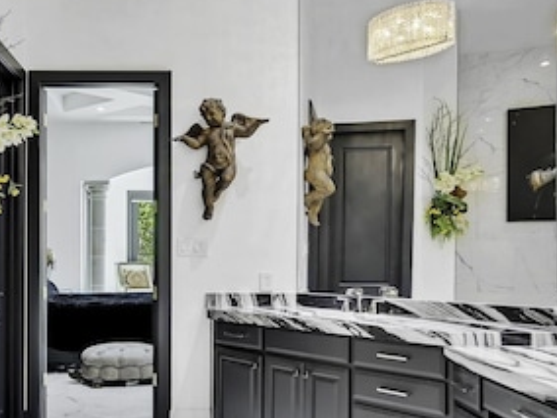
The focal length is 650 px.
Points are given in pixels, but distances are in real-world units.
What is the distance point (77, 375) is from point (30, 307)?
227 cm

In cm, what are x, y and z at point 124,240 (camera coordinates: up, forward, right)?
(-47, 975, -236)

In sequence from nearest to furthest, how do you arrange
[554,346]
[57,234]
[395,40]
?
[554,346] < [395,40] < [57,234]

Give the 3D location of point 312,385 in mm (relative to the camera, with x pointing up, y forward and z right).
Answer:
(-919, 3383, 171)

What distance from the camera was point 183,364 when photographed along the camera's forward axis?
4.07m

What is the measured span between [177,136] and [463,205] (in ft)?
5.82

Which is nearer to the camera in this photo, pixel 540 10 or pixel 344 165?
pixel 540 10

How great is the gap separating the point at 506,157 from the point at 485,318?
2.53 ft

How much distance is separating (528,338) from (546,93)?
110 cm

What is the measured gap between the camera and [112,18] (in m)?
4.20

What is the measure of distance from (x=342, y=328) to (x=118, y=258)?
6979mm

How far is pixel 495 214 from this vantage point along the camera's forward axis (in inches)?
131

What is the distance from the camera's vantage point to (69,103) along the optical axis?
863 centimetres

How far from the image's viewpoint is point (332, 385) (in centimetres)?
330

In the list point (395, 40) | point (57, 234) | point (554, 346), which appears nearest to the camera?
point (554, 346)

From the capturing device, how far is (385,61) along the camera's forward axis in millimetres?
3817

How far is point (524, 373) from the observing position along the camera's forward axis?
227cm

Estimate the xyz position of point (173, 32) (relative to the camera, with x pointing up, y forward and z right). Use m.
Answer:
(1.12, 4.25, -0.69)

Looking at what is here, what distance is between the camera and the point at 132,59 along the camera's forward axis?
419 cm

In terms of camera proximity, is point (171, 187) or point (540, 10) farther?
point (171, 187)

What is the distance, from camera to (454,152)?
3488 mm

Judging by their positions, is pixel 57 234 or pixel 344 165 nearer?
pixel 344 165

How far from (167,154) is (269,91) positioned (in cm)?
76
